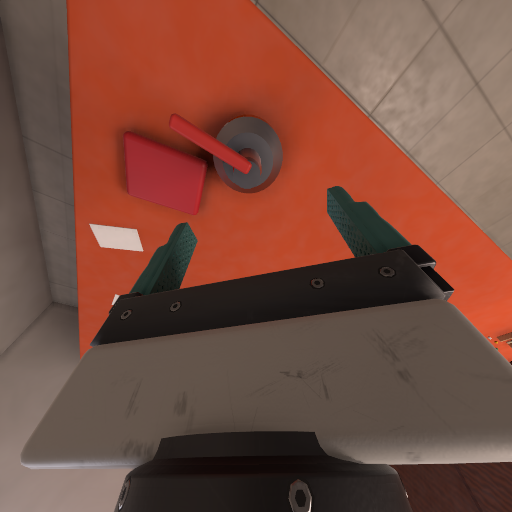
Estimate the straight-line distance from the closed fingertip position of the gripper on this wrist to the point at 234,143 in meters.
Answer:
0.15

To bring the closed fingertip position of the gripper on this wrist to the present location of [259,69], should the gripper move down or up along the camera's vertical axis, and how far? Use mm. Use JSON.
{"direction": "up", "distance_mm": 202}

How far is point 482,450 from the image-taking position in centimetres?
2.9

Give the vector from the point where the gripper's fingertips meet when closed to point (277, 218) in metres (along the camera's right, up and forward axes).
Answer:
(0.043, 0.043, 0.220)

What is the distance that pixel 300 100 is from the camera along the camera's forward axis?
0.826 ft

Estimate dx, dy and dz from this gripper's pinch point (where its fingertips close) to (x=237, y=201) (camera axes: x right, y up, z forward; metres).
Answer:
(-0.035, 0.070, 0.196)

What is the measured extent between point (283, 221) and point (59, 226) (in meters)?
1.57

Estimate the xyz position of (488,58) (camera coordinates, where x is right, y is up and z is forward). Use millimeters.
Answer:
(916, 778, 729)

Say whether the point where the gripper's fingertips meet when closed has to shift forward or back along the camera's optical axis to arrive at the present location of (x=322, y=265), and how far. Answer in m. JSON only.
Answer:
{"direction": "back", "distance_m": 0.085}

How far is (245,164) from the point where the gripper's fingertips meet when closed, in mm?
89

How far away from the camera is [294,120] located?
26.6 centimetres

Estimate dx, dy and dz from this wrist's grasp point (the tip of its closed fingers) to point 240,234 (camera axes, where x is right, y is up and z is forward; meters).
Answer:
(-0.033, 0.014, 0.244)

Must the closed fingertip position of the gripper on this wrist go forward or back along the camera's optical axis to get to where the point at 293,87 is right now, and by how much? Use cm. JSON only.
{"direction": "forward", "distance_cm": 9.4}

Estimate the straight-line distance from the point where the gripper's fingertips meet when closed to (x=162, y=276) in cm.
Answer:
8.1

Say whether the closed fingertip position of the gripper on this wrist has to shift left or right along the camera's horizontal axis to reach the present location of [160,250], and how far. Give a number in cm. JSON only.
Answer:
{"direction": "left", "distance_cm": 6.5}

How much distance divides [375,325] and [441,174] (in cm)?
146.3

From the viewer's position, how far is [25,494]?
108.1cm

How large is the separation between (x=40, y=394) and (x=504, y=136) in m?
3.22

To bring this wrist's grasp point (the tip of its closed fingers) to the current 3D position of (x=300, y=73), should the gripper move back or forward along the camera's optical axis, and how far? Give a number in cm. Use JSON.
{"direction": "forward", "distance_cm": 8.5}

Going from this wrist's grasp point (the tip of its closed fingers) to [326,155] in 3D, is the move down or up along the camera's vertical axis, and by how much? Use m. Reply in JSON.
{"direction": "up", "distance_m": 0.129}
